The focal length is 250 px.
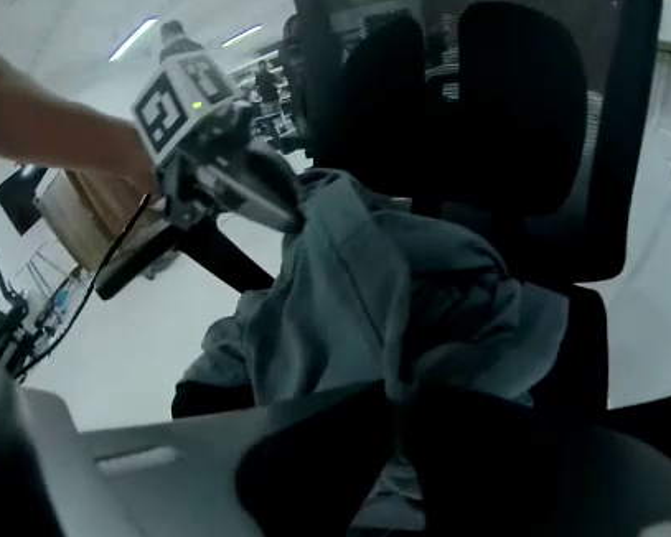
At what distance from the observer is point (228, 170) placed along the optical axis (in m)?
0.221

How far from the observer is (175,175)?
0.227 m

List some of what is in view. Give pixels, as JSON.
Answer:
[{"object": "cloth", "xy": [401, 282]}]

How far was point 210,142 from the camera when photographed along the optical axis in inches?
8.21

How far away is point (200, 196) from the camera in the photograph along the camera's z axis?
251mm

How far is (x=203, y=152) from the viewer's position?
0.208m
